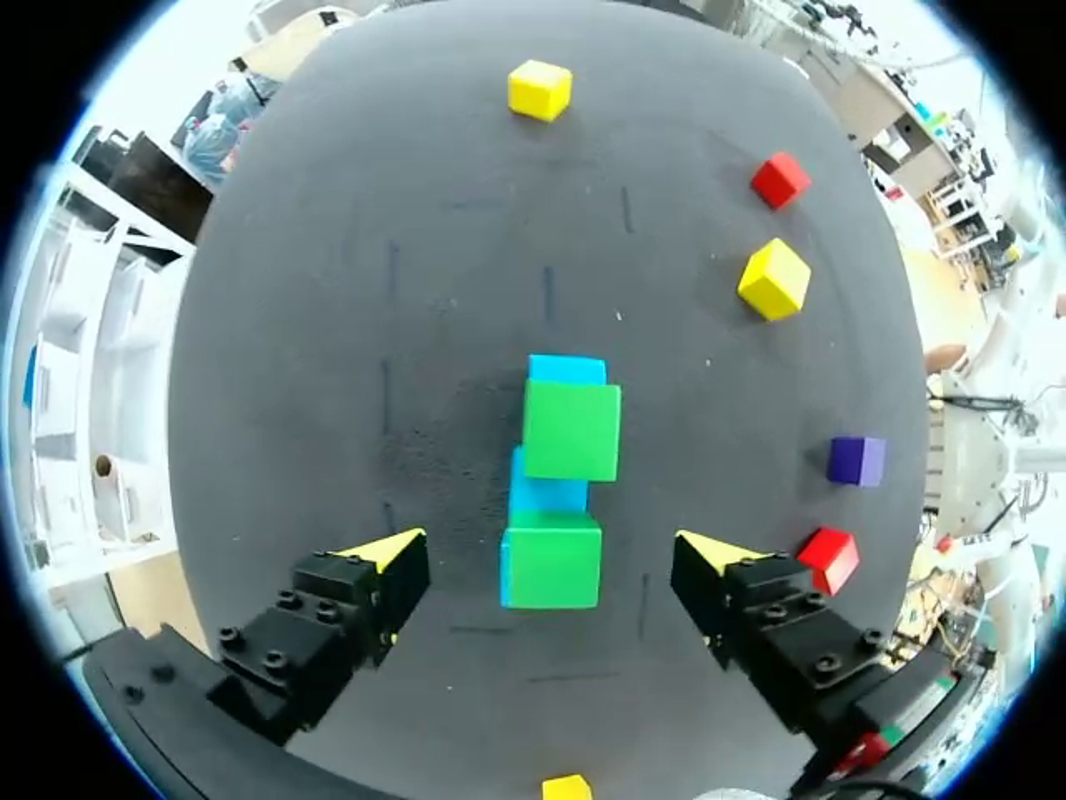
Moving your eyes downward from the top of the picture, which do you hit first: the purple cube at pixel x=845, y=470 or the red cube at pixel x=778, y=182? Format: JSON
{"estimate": "the red cube"}
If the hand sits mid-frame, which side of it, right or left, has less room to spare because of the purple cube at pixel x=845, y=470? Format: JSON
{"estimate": "right"}
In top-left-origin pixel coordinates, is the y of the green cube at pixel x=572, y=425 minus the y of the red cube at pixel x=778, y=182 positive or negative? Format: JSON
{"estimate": "positive"}
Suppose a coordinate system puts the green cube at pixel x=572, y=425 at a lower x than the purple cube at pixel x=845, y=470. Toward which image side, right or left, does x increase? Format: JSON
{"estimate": "right"}
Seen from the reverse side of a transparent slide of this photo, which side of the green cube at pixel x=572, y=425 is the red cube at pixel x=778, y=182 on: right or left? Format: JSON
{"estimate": "left"}
